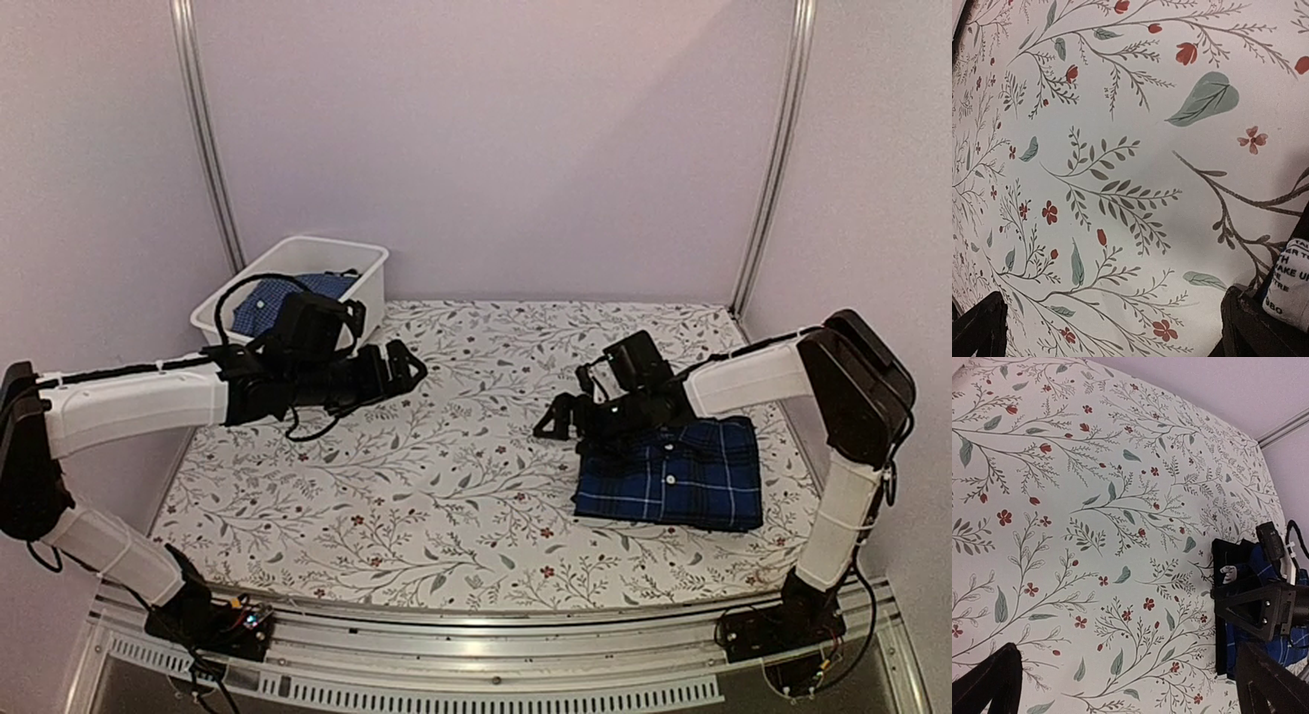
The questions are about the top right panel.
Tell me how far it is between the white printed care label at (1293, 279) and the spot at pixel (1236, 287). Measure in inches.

1.4 in

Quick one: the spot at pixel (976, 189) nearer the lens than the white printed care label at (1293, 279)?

no

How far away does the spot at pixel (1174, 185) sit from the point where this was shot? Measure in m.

0.113 m

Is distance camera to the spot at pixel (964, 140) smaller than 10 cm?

no

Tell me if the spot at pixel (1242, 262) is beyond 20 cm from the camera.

no

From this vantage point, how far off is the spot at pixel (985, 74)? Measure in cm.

23.1 cm

